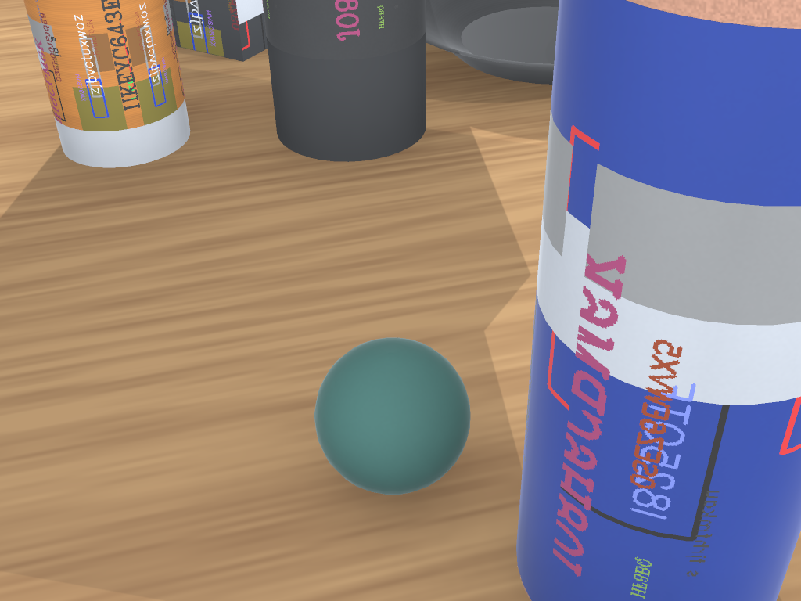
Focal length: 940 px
Query: The ball at <392, 415> vs pixel <652, 96>: is the first one nearer the camera?
Result: no
Query: Which has the lower depth value, pixel <342, 398> or pixel <698, 552>?
Result: When pixel <342, 398> and pixel <698, 552> are compared by distance to the camera, the closer is pixel <698, 552>.
Query: Guess how far pixel <762, 401> is from the lens. I need it in m.
Result: Pixel <762, 401> has a depth from the camera of 0.137 m.
Query: Which one is deeper in the image, pixel <91, 332> or pixel <682, 574>?
Result: Between pixel <682, 574> and pixel <91, 332>, the greater distance from the camera belongs to pixel <91, 332>.
Query: What's the 3D distance pixel <342, 398> to the ball at <392, 415>? I need it in m.
Result: The straight-line distance between pixel <342, 398> and the ball at <392, 415> is 0.012 m.
Query: Along the viewing direction, how far away is pixel <310, 127>? I need it in m.
Result: The photo places pixel <310, 127> at a depth of 0.350 m.
Query: Give an estimate of the distance between pixel <698, 552> and pixel <91, 332>. I need it in m.
Result: From pixel <698, 552> to pixel <91, 332> it is 0.185 m.
